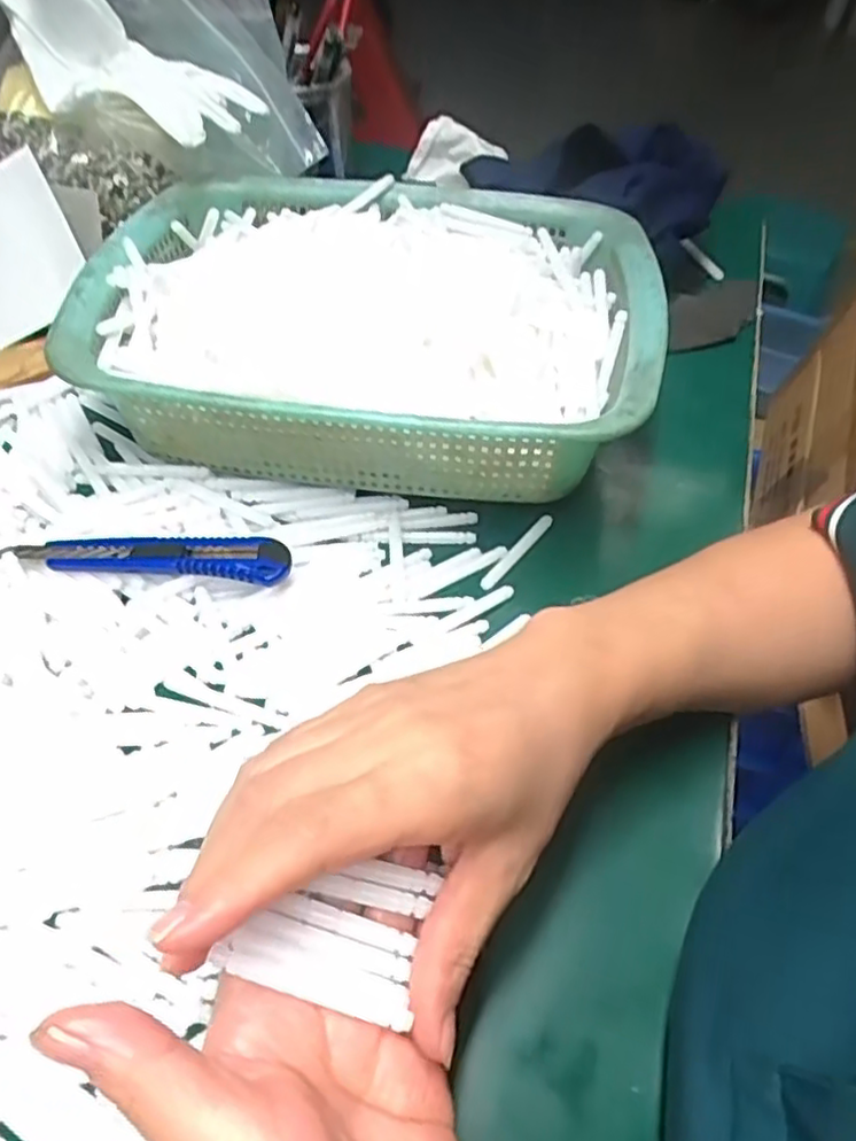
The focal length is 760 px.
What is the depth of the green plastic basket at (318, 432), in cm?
42.1
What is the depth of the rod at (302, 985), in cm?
20.5
